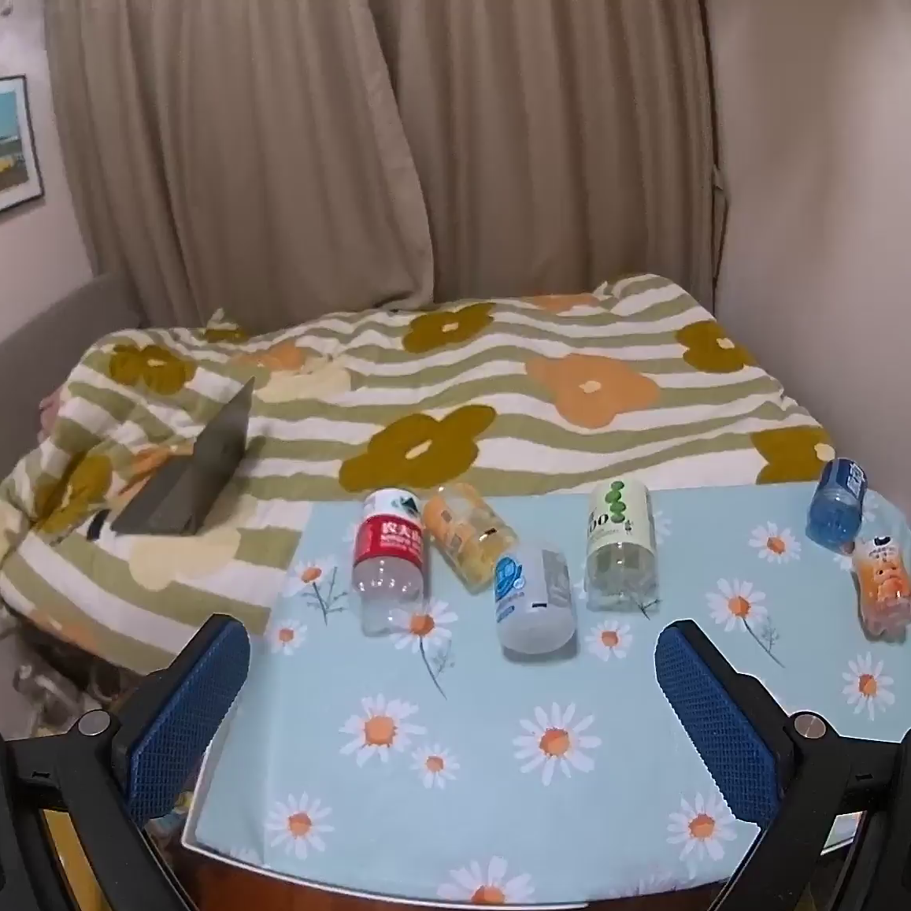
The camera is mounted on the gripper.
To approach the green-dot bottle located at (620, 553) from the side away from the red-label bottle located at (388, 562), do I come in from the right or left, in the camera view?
right

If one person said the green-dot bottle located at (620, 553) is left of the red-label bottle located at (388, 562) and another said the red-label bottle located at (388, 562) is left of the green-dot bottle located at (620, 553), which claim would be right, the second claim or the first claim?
the second claim

